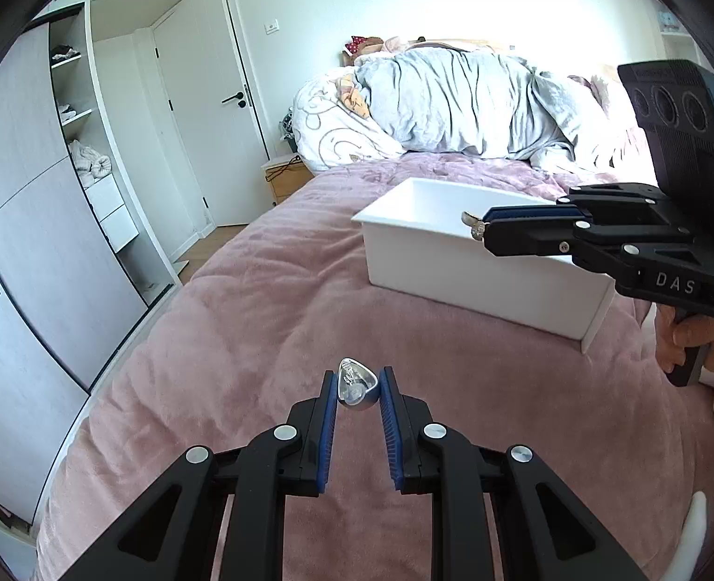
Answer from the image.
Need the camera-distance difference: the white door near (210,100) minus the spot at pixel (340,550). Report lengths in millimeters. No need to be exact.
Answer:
1363
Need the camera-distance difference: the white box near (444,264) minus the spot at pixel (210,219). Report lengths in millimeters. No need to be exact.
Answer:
-1991
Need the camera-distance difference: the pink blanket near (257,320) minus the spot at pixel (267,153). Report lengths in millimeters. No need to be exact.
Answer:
-1415
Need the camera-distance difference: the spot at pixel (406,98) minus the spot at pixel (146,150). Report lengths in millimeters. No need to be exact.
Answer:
-817
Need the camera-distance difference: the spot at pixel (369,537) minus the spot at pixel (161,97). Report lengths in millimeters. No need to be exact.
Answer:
-1344
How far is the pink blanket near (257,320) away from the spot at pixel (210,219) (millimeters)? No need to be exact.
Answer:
2395
